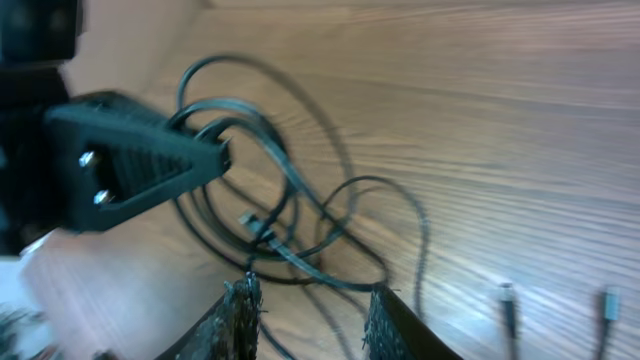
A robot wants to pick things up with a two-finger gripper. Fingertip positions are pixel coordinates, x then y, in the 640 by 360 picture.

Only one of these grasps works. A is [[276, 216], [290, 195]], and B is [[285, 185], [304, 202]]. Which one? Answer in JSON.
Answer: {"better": "B", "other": "too_narrow"}

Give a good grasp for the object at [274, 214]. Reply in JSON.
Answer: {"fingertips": [[273, 194], [292, 219]]}

